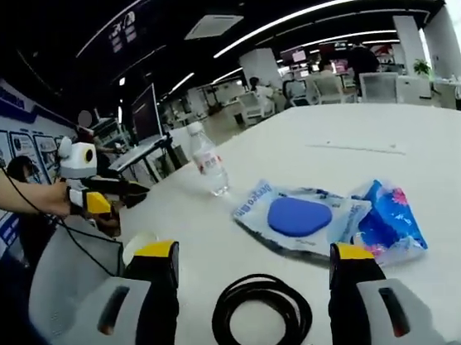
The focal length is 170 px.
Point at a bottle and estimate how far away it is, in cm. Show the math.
Pixel: (204, 155)
Edge pixels: (195, 163), (216, 154)
Size in the image = √((216 − 195)² + (163 − 154)²) = 23 px
True size ≈ 5.1 cm
Depth = focal length × true size ÷ size in the image = 170 × 5.1 ÷ 23 = 37.7 cm
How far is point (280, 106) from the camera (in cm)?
343.7
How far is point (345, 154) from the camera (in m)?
0.396
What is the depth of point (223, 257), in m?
0.239
